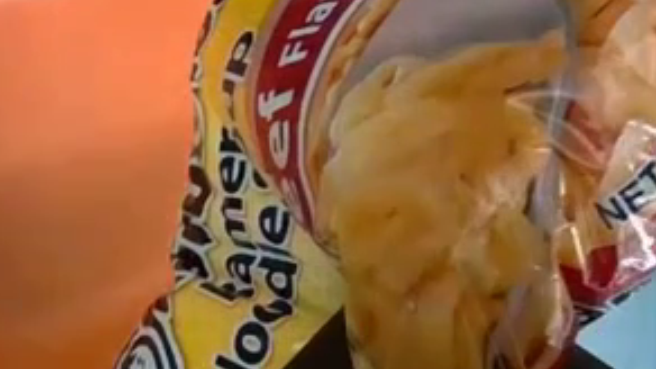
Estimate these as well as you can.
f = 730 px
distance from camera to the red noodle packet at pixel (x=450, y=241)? around 8cm
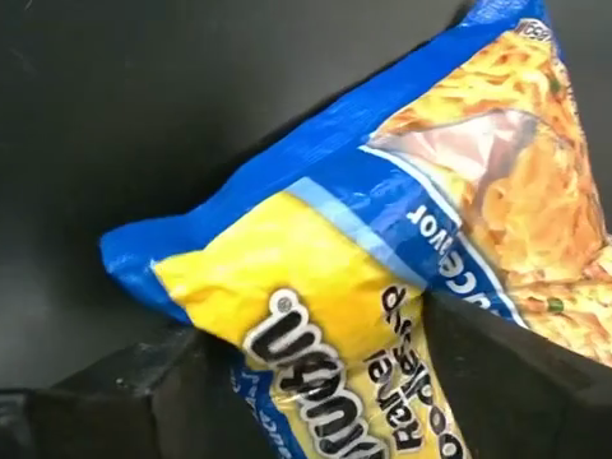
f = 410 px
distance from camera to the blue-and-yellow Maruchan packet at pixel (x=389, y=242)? around 8cm
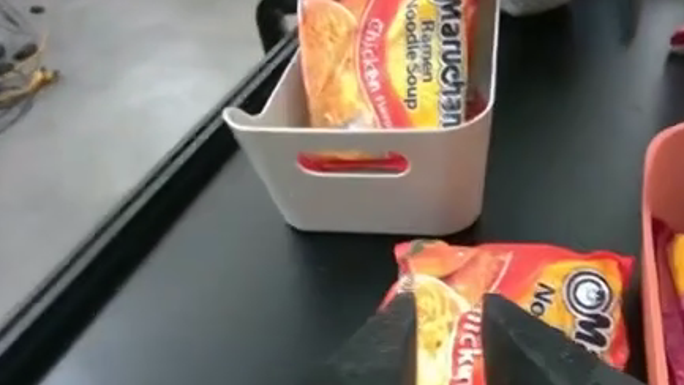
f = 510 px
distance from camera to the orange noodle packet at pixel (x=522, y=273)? around 22cm
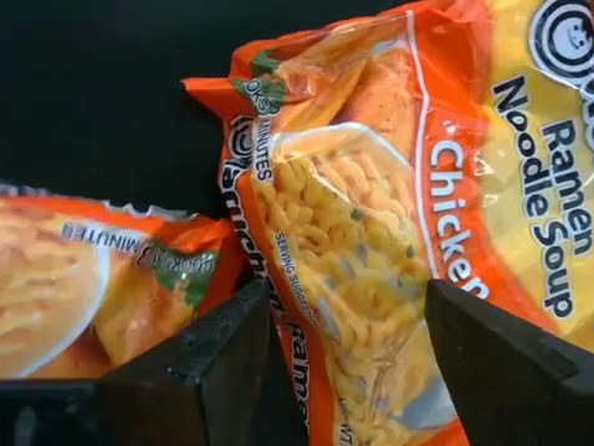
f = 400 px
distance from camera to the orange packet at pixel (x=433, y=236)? around 10cm
